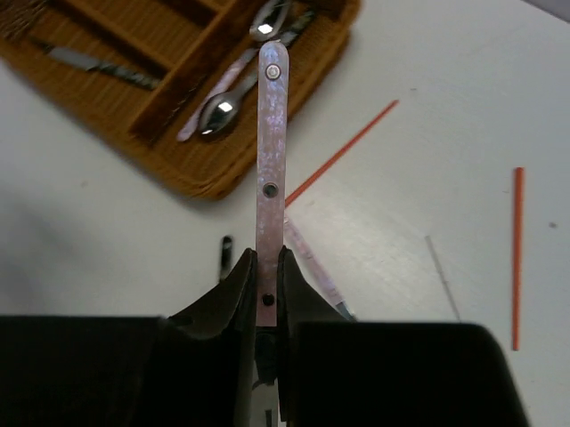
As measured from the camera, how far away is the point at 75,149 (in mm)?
435

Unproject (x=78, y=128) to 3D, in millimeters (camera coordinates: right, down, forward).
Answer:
(-263, -115, 440)

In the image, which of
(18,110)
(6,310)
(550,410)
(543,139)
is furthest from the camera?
(18,110)

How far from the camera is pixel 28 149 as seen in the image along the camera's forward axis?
442 mm

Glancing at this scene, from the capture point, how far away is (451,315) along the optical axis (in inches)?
13.86

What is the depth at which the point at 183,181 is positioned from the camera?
1.131ft

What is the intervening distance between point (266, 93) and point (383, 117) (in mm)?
291

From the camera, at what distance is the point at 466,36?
408 mm

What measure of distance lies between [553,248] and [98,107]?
544mm

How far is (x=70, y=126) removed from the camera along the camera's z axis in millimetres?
441

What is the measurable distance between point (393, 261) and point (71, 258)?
0.368 m

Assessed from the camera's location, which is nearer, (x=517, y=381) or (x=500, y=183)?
(x=517, y=381)

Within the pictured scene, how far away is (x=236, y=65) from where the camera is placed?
1.344ft

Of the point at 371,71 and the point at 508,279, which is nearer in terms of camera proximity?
the point at 508,279

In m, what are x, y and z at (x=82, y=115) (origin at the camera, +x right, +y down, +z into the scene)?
(-0.217, -0.111, 0.370)

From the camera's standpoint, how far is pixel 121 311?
0.388m

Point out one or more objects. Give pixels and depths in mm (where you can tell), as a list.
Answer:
- knife (90,60): 442 mm
- tray (134,107)
- handle (272,133): 144 mm

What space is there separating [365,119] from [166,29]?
28.0 cm
